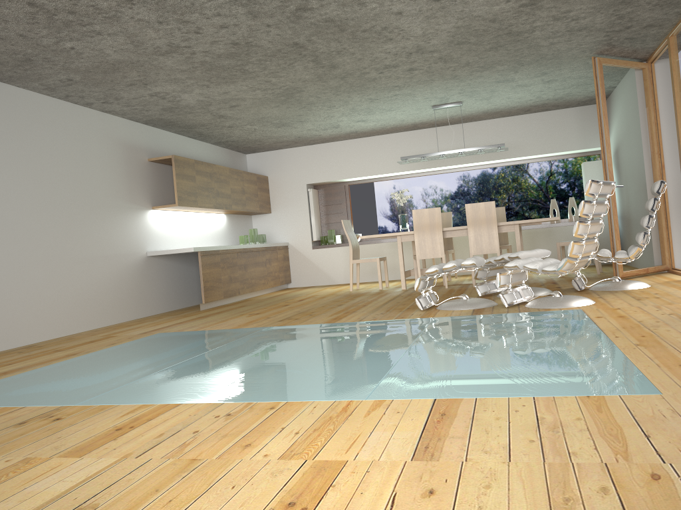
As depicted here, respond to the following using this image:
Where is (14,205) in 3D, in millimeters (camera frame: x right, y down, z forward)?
(-3024, -296, 5476)

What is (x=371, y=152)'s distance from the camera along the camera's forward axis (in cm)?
996

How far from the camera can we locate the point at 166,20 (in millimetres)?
4408

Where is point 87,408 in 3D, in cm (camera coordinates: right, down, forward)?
(-117, 79, 273)

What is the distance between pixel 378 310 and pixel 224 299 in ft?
10.2

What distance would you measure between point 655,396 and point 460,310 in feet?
9.65

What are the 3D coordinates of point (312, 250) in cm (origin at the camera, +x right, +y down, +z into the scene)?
(-48, 22, 1026)

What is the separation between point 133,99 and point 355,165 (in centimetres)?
440

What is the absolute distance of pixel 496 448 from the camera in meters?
1.75

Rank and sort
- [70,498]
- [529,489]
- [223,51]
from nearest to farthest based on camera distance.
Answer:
[529,489] → [70,498] → [223,51]

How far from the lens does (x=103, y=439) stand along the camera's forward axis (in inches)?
87.2

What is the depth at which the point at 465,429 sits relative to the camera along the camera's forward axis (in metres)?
1.94

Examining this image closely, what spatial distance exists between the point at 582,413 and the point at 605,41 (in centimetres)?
504

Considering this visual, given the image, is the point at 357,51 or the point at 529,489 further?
the point at 357,51

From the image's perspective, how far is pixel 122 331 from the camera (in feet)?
19.2

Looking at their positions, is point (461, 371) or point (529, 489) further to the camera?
point (461, 371)

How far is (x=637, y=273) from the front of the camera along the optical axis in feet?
21.1

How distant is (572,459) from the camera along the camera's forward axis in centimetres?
161

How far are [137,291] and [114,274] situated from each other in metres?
0.47

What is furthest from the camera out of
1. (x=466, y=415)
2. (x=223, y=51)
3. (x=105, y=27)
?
(x=223, y=51)

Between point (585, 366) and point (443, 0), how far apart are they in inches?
120

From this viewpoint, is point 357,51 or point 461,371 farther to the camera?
point 357,51

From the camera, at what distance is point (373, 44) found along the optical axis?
5.38 m
